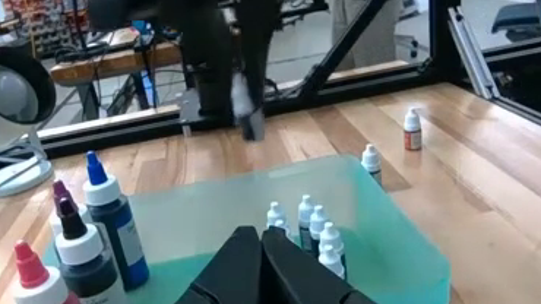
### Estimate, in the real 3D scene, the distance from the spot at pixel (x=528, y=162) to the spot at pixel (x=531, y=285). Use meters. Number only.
0.203

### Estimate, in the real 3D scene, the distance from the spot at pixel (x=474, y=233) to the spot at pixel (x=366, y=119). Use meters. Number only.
0.313

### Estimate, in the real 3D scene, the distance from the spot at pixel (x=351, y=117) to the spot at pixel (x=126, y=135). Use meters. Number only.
0.366

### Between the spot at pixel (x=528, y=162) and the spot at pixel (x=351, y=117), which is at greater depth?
spot at pixel (x=351, y=117)

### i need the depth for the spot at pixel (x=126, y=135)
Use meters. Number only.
0.778

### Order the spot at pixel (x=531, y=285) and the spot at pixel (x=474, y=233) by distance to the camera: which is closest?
spot at pixel (x=531, y=285)

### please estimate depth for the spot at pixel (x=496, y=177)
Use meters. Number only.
0.492

